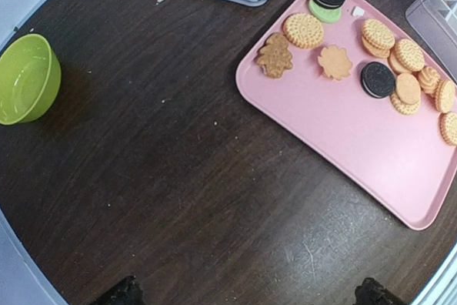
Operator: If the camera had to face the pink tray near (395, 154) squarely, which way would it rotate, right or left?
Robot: Right.
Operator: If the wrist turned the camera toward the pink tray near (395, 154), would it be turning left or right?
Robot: Right.
